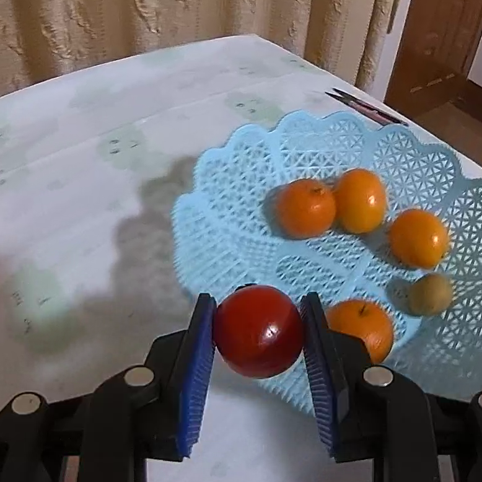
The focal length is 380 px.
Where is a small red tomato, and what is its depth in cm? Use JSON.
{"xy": [256, 324], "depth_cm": 10.5}
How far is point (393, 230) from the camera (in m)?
0.24
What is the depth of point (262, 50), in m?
0.48
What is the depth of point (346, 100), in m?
0.40
